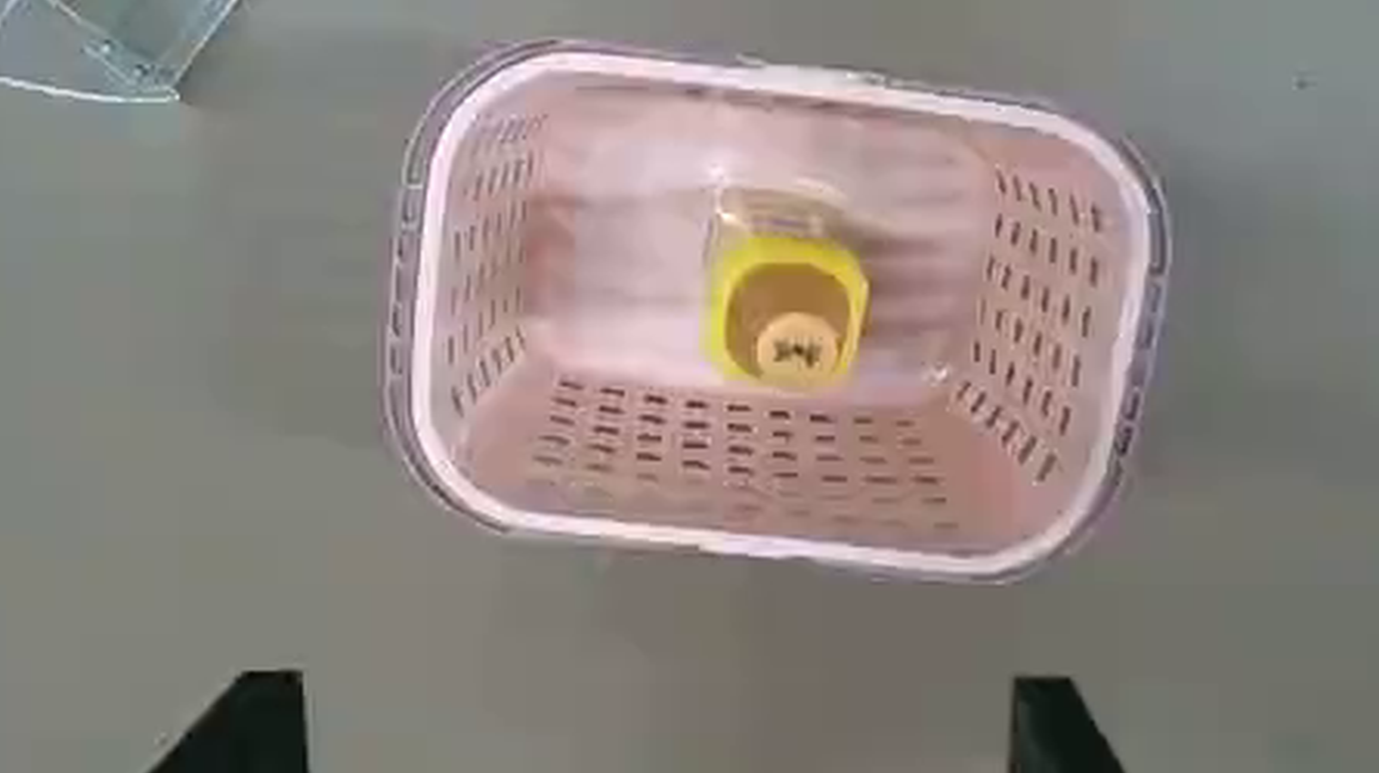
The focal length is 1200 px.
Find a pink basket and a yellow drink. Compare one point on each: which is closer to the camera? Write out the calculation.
Pink basket: pixel (496, 443), depth ≈ 52.6 cm
Yellow drink: pixel (783, 310), depth ≈ 45.9 cm
Compare the depths: 45.9 < 52.6
Closer: yellow drink
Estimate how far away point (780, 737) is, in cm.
70.4
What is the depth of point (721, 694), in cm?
69.6
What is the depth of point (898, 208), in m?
0.632
